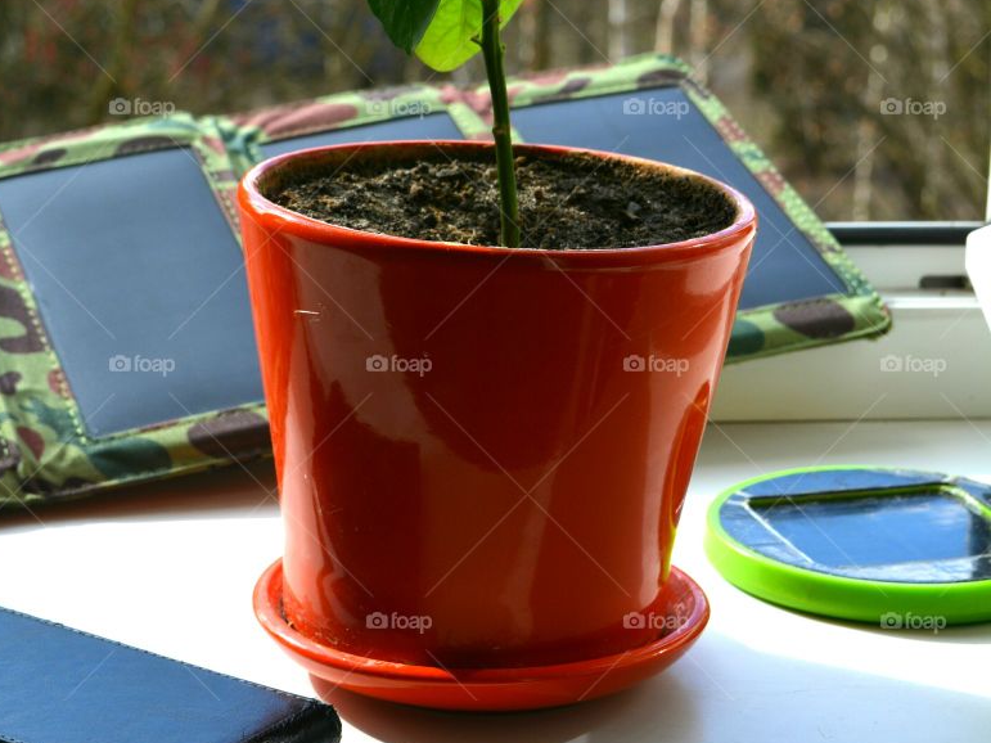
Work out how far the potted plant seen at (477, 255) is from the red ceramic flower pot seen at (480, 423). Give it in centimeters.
About 4.3 cm apart.

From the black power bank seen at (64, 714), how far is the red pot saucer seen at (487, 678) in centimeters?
Around 10.3 cm.

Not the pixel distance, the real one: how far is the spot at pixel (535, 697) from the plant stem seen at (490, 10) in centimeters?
My estimate is 16.9 cm.

